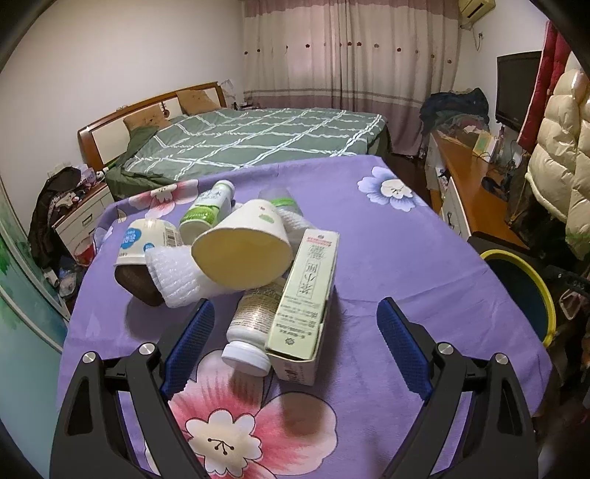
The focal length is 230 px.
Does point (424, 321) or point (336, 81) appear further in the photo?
point (336, 81)

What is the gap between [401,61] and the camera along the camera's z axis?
1.813 m

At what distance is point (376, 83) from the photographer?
6.993ft

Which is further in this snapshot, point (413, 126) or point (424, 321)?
point (413, 126)

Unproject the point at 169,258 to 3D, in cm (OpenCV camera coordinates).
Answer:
(-11.1, 1.4, 18.2)

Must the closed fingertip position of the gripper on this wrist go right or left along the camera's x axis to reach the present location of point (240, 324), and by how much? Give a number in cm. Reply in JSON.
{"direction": "left", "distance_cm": 4.0}

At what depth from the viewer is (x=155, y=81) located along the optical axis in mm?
1619

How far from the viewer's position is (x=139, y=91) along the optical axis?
151.4cm

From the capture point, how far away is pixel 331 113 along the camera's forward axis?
183.6 centimetres

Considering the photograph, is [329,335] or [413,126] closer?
[329,335]

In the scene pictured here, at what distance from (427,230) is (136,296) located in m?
0.400

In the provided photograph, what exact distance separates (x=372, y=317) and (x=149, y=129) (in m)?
2.149

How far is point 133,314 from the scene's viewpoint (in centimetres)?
21.6

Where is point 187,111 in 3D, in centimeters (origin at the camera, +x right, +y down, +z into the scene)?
(-114.8, -143.1, 197.7)

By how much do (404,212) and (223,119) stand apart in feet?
7.431

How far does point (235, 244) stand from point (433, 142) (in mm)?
1968

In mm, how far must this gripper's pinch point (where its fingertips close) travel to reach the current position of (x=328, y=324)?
95

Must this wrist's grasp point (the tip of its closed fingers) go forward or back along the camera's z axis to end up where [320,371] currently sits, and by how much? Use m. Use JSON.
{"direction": "forward", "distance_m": 0.041}

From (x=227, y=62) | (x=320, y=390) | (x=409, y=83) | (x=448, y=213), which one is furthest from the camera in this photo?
(x=227, y=62)

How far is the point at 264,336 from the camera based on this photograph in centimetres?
15.8

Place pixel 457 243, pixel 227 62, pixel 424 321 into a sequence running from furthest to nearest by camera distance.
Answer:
1. pixel 227 62
2. pixel 457 243
3. pixel 424 321

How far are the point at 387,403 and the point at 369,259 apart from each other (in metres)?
0.171

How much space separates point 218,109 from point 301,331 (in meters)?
2.793

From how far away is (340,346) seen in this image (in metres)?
0.189

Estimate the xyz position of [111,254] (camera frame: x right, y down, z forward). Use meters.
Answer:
(-0.314, 0.021, 0.300)

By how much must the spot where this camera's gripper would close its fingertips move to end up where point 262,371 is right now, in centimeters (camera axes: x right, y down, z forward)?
(-2.3, 6.3, 2.2)

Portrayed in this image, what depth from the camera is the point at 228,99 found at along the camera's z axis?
263.1cm
